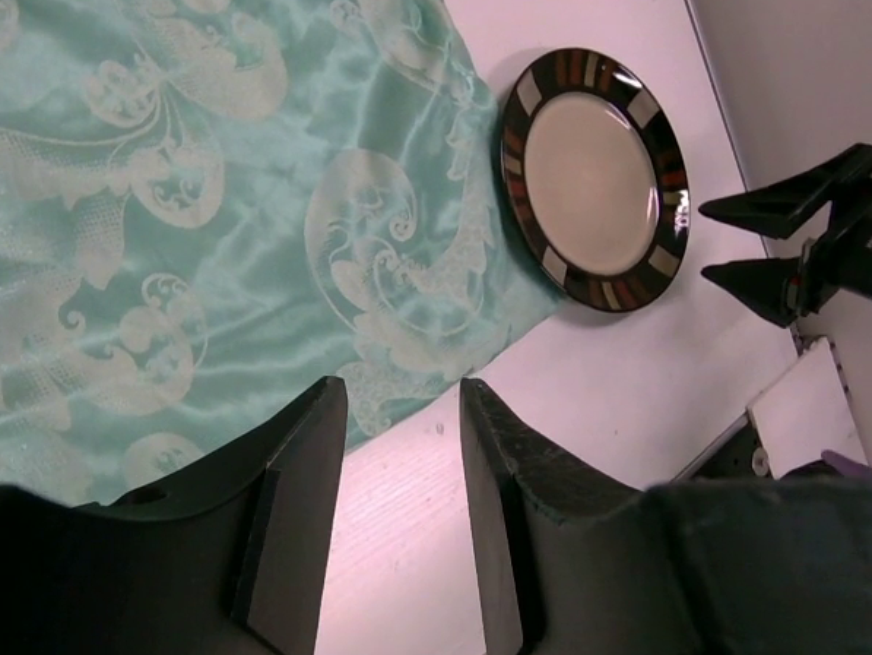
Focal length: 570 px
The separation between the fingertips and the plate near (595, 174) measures 16.3 inches.
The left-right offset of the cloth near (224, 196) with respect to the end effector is 4.3 inches to the left.
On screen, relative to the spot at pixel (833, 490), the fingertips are higher.
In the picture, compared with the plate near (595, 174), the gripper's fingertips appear lower.
